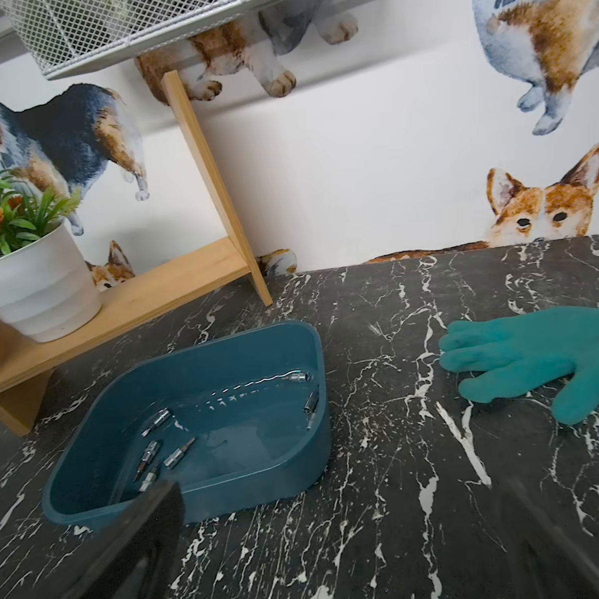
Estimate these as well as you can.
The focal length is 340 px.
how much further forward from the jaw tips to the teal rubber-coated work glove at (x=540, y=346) Around 21 centimetres to go.
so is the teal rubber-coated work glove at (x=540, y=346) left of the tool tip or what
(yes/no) No.
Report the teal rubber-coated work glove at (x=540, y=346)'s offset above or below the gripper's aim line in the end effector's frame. You'd move 9 centimetres down.
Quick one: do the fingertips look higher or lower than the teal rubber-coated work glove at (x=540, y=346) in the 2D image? The fingertips are lower in the 2D image.
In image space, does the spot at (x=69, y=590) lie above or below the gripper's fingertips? In the photo, the spot at (x=69, y=590) is below the gripper's fingertips.
